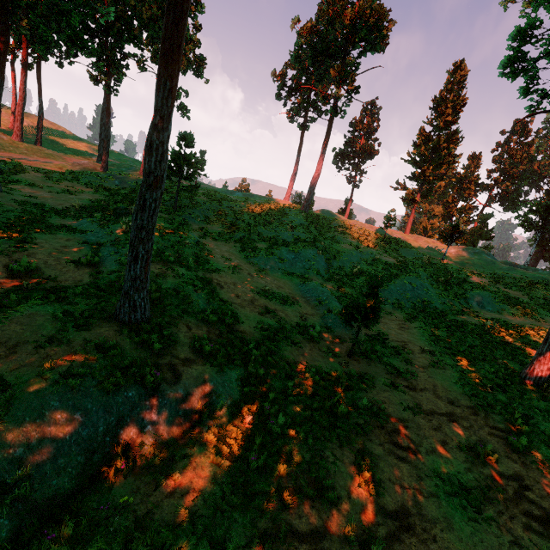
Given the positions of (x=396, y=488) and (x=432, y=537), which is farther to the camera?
(x=396, y=488)

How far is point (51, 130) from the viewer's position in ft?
154

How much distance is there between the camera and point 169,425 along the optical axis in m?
6.09

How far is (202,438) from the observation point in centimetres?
623

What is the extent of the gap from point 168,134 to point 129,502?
25.0 ft

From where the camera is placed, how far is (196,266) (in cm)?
1464

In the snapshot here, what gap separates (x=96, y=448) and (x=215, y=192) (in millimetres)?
35083

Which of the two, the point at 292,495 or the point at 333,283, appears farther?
the point at 333,283

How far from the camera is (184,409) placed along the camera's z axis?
6527mm

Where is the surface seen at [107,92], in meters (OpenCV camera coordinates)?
(-18.17, -19.85, 29.89)

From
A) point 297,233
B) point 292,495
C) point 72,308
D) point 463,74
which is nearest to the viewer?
point 292,495

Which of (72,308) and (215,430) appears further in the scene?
(72,308)

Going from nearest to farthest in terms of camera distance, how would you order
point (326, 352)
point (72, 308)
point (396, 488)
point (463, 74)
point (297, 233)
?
point (396, 488) < point (72, 308) < point (326, 352) < point (297, 233) < point (463, 74)

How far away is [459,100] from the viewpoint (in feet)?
126

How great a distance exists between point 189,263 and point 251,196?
1120 inches

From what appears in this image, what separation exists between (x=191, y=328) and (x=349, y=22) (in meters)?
33.3

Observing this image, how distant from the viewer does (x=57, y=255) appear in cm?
1161

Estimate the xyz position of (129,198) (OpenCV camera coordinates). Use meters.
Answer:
(-12.65, -6.68, 23.89)

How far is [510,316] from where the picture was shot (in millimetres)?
18984

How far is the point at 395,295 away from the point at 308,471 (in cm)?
1541

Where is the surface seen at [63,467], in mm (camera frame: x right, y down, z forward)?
(-3680, 3352, 4777)

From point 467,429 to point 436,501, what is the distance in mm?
3612

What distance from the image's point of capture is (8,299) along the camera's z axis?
25.4 feet
